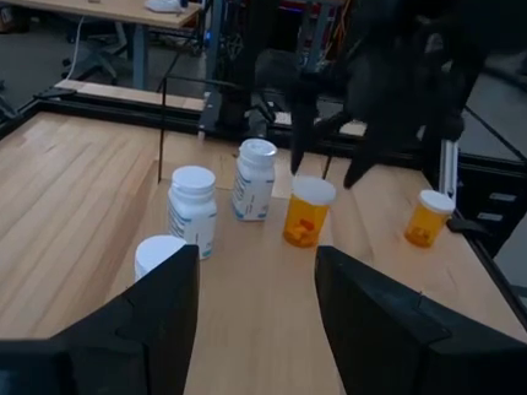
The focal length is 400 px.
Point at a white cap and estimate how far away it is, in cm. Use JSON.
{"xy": [434, 200], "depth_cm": 51.2}
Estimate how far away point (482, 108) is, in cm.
394.6
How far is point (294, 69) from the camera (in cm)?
33.1
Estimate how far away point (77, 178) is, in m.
0.576
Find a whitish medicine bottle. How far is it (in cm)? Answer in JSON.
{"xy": [191, 193], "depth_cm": 35.5}
